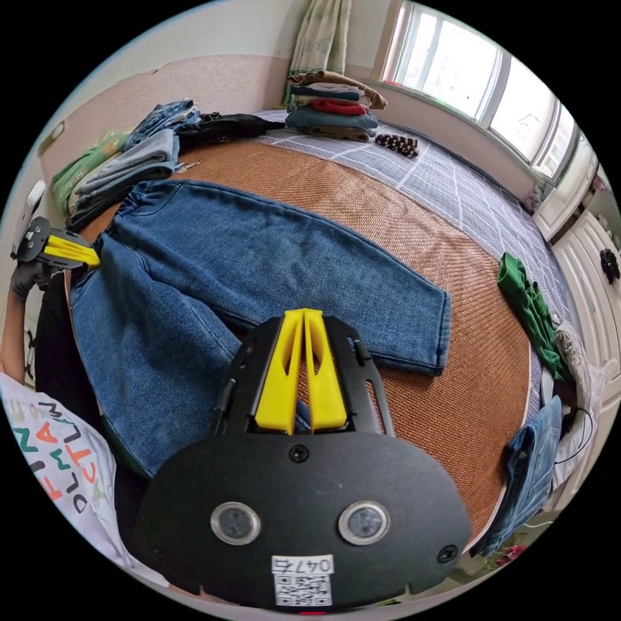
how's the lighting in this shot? bright daylight, window overexposed
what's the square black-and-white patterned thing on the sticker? a QR code
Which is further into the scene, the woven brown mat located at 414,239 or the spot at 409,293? The woven brown mat located at 414,239
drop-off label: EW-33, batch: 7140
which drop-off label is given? The drop-off label is EW-33.
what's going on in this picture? A fisheye view of a bed with a brown woven mat, where a pair of blue jeans is laid out between two black grippers with yellow fingers, with other folded clothes around the edges.
